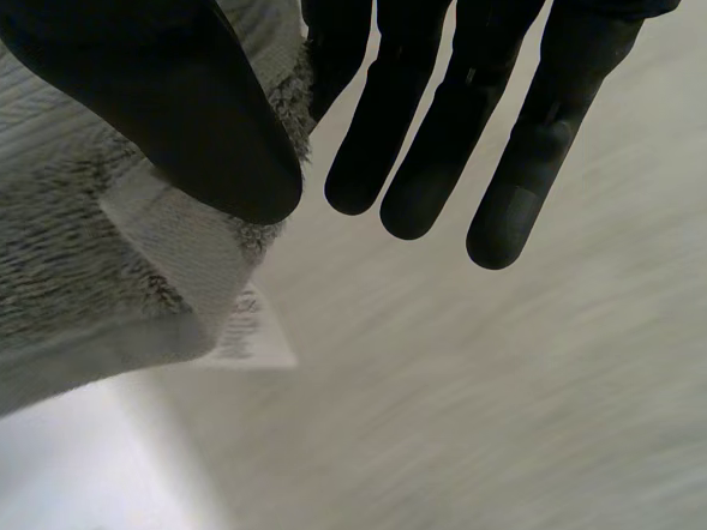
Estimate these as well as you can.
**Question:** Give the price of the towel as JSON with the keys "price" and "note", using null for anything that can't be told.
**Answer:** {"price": null, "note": "The price of the towel can't be told from the photo."}

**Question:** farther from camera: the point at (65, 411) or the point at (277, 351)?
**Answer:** the point at (277, 351)

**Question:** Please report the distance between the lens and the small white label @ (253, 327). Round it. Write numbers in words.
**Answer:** fifty-nine centimetres

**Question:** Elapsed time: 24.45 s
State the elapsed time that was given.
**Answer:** 24.45 s

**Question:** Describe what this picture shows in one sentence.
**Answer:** A black robotic hand is next to a grey towel with a white label, above a blurry pale surface.

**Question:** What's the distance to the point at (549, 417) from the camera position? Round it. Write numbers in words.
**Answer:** fifty-nine centimetres

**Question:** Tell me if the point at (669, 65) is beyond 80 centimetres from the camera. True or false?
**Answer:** false

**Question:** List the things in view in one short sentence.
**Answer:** There is a black robotic hand, a grey towel with a white label, and a pale surface.

